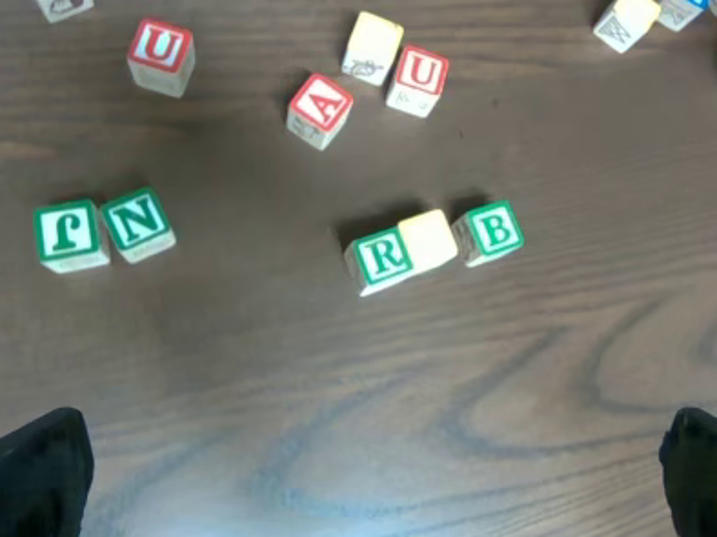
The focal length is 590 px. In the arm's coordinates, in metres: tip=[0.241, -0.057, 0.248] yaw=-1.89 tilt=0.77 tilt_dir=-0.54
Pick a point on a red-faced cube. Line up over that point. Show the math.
Red-faced cube: at (162, 42)
Where the gripper would land: (274, 419)
Offset right in the image ≈ -0.080 m
Offset up in the image ≈ 0.210 m
Image right, in the arm's axes = (cos(yaw), sin(yaw)) = (cos(-1.89), sin(-1.89)) = (-0.314, -0.949)
Image up, in the arm's axes = (-sin(yaw), cos(yaw)) = (0.949, -0.314)
Move = offset right × image right + offset up × image up = -0.080 × (-0.314, -0.949) + 0.210 × (0.949, -0.314) = (0.224, 0.010) m
Target = tip + move = (0.241, -0.057) + (0.224, 0.010) = (0.465, -0.047) m
Distance to move = √(0.224² + 0.010²) = 0.224 m
Lined up already (within 0.02 m)? 0.224 ≥ 0.02, so no
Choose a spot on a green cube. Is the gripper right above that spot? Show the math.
Green cube: at (135, 215)
Where the gripper would land: (274, 419)
Offset right in the image ≈ -0.083 m
Offset up in the image ≈ 0.104 m
Image right, in the arm's axes = (cos(yaw), sin(yaw)) = (cos(-1.89), sin(-1.89)) = (-0.314, -0.949)
Image up, in the arm's axes = (-sin(yaw), cos(yaw)) = (0.949, -0.314)
Move = offset right × image right + offset up × image up = -0.083 × (-0.314, -0.949) + 0.104 × (0.949, -0.314) = (0.125, 0.046) m
Target = tip + move = (0.241, -0.057) + (0.125, 0.046) = (0.366, -0.011) m
Distance to move = √(0.125² + 0.046²) = 0.133 m
Lined up (within 0.02 m)? 0.133 ≥ 0.02, so no
